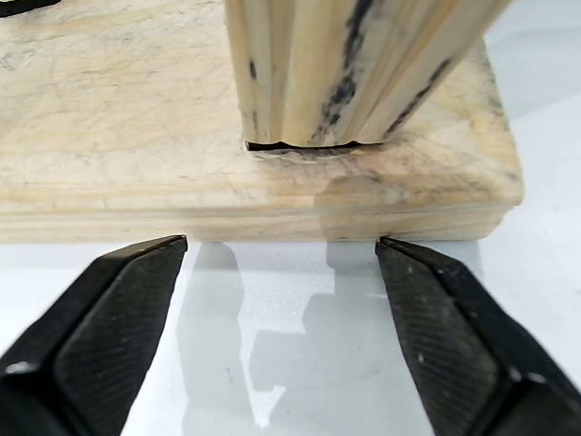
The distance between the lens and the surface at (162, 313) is 8.1 centimeters.
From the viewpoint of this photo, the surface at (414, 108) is 6.6 centimeters away.
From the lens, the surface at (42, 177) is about 10.2 centimeters away.
